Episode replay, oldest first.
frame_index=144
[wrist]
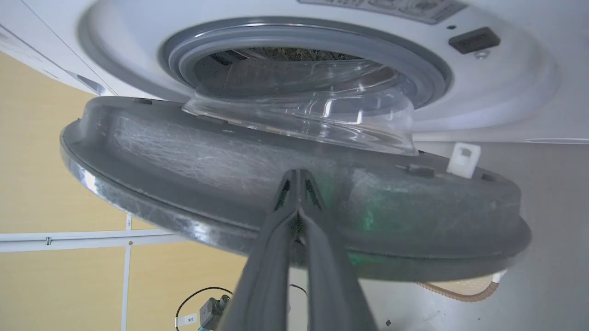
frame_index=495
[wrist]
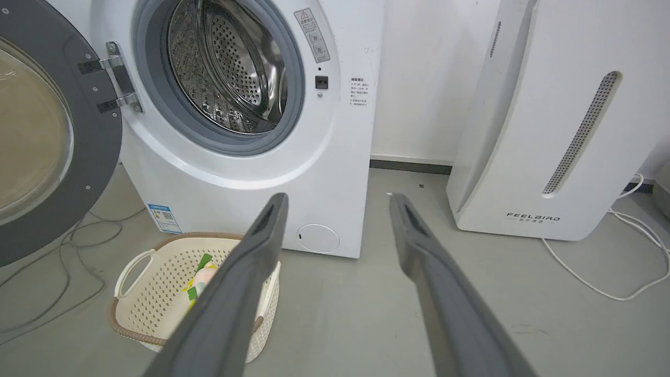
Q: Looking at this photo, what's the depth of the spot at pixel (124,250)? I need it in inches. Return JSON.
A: {"estimate_in": 29.6}
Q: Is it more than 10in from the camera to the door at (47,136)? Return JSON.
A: {"estimate": true}
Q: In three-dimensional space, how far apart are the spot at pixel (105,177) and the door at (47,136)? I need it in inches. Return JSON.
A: {"estimate_in": 4.7}
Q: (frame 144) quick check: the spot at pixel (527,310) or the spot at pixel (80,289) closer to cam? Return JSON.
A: {"estimate": "spot at pixel (527,310)"}
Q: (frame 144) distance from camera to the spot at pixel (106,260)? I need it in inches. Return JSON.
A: {"estimate_in": 35.3}
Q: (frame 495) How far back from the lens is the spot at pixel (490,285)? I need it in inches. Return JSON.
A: {"estimate_in": 25.9}
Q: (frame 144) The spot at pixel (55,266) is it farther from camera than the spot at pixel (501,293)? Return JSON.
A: {"estimate": true}
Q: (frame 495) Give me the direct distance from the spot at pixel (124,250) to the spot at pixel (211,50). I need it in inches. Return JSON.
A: {"estimate_in": 25.0}
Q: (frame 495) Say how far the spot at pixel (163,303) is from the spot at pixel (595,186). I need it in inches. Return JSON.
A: {"estimate_in": 42.4}
